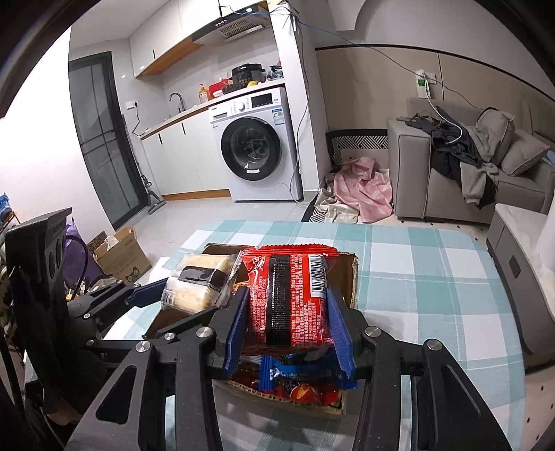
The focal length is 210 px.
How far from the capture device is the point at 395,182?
1.25 meters

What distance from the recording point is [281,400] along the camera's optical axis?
0.12m

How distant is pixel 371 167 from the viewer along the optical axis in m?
1.71

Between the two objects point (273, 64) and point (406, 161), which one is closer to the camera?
point (406, 161)

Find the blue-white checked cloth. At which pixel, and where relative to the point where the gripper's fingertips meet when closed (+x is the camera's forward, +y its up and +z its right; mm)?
(416,278), offset (187, -31, 224)

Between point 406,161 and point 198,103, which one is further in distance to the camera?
point 198,103

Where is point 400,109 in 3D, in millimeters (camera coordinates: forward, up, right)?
(1425, 1151, 997)

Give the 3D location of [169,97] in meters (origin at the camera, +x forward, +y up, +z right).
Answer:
(2.010, 1.872, -1.562)

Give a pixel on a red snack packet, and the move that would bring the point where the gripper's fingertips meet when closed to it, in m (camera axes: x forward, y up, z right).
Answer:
[288, 298], offset (-0.021, 0.005, -0.001)

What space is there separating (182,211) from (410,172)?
6.992 feet

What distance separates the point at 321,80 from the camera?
60.34 inches

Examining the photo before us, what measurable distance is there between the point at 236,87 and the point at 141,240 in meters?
1.69

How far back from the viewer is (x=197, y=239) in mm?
489

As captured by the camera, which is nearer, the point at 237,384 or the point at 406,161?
the point at 237,384

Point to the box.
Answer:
(349,274)

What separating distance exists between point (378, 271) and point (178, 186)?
2.49 meters

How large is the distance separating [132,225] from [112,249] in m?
1.40

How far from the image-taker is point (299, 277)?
115 mm

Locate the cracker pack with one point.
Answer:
(201, 281)

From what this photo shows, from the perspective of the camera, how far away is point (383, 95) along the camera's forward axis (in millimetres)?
1417

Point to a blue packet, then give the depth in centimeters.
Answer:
(298, 373), 14.1 centimeters

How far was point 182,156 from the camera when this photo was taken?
194.7 centimetres
